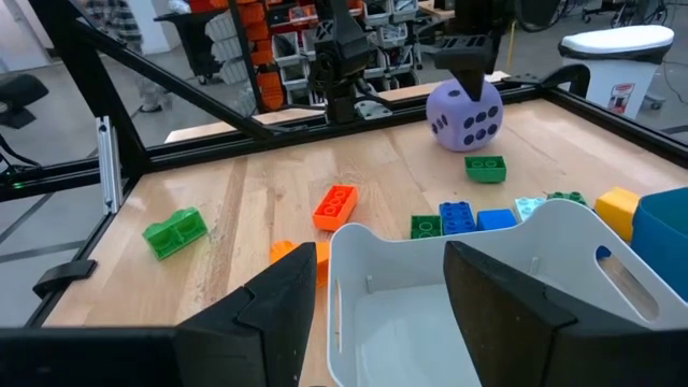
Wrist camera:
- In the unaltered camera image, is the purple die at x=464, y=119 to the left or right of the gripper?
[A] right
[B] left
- [A] right
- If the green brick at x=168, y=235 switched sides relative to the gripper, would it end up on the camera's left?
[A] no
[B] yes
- [A] no
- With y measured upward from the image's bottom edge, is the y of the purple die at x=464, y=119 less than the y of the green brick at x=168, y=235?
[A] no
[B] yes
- [A] no
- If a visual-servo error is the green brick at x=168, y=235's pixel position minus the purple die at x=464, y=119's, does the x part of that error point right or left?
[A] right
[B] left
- [B] left
